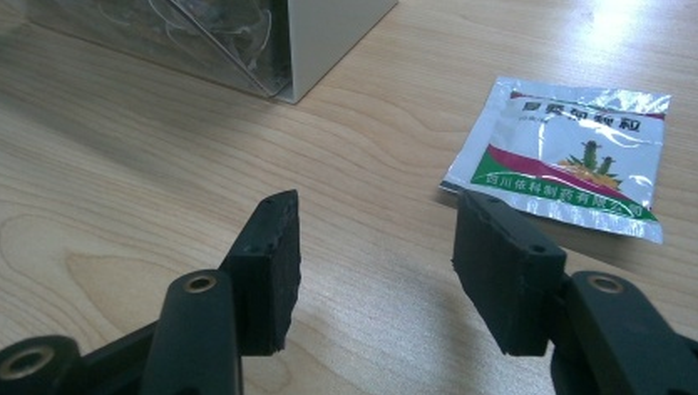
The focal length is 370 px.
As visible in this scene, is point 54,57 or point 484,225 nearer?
point 484,225

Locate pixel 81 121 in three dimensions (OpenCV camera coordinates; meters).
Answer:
(-0.145, -0.041, 0.195)

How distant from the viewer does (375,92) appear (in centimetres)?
19.0

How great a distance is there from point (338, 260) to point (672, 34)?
0.23 m

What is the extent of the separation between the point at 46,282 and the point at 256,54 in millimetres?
124

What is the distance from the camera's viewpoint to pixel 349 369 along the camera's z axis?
110 millimetres

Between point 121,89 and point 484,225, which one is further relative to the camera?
point 121,89

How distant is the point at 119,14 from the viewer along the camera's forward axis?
19.7 centimetres

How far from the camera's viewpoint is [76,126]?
0.631 feet

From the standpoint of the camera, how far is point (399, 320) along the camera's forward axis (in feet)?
0.39

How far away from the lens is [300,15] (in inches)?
6.55

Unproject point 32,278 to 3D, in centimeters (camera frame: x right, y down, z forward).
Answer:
(-12.0, 3.1, 13.6)

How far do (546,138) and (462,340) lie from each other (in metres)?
0.09

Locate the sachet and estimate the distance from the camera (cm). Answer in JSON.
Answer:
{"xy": [568, 154], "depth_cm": 14.2}

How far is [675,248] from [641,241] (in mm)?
10

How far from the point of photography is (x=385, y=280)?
0.416 feet

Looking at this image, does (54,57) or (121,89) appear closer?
(121,89)

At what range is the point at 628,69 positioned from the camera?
7.32 inches
